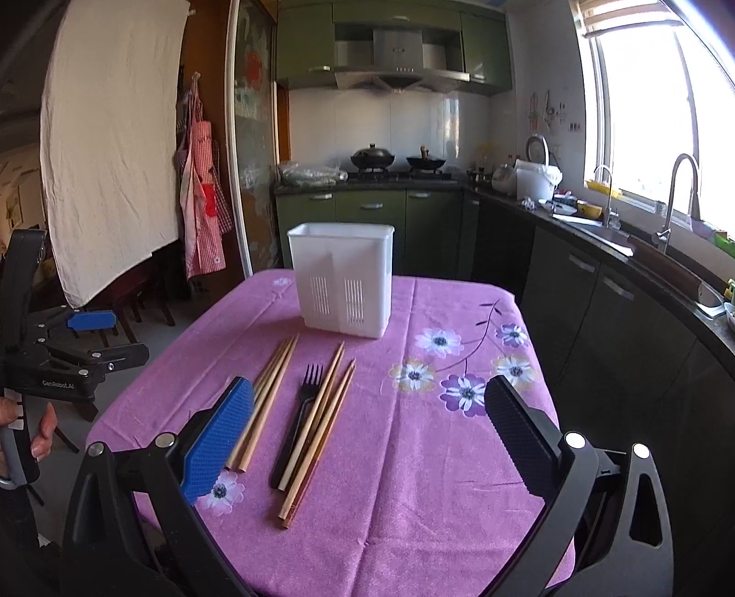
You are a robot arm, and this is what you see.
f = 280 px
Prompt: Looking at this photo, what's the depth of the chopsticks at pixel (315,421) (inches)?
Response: The depth is 11.2 inches.

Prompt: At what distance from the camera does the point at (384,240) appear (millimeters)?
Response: Roughly 341 millimeters from the viewpoint.

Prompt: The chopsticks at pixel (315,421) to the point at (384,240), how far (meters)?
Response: About 0.227 meters, straight-line.

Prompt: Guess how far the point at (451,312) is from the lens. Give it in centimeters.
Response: 47.9 centimeters.

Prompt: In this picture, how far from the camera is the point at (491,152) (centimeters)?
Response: 198.8 centimeters or so.

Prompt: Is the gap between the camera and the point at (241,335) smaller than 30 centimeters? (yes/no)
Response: No.

